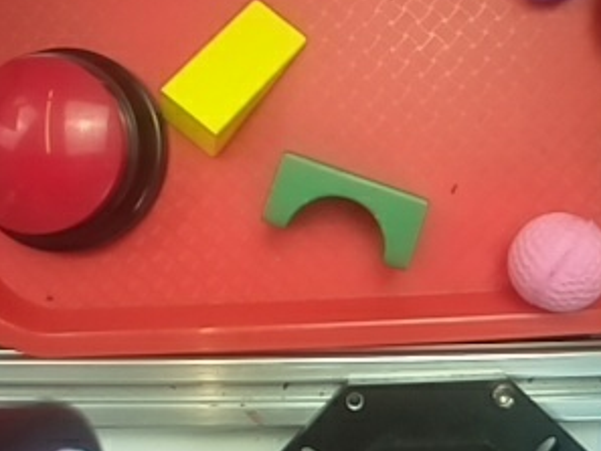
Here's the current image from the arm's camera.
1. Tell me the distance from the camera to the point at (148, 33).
~303 mm.
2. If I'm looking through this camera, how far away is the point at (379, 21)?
~293 mm.
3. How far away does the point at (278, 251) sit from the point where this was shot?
~296 mm.
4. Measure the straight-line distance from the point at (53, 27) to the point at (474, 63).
~190 mm.
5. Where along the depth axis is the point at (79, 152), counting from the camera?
~261 mm.
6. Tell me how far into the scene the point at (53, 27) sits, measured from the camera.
~308 mm.
